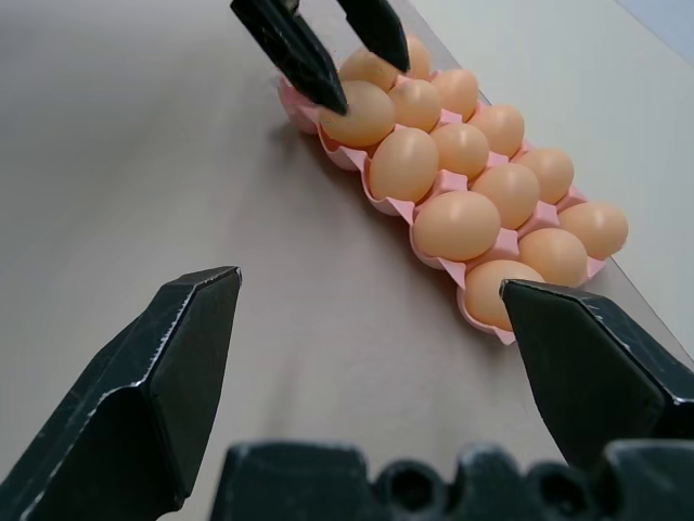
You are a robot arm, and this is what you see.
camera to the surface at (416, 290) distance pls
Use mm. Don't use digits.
Two hundred forty-nine millimetres.
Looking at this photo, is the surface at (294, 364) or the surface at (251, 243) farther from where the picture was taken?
The surface at (251, 243).
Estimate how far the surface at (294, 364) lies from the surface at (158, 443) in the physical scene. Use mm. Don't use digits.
One hundred forty-three millimetres.
